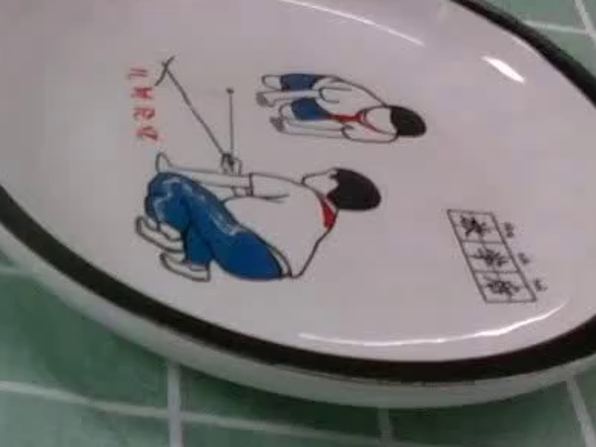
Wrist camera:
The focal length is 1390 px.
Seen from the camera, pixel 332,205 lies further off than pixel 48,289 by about 2.6 inches.
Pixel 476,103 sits 16.1 inches from the camera.
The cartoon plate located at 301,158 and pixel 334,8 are 2.8 inches apart.
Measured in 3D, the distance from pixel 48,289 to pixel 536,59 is 6.8 inches.
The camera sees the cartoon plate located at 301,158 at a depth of 14.8 inches.
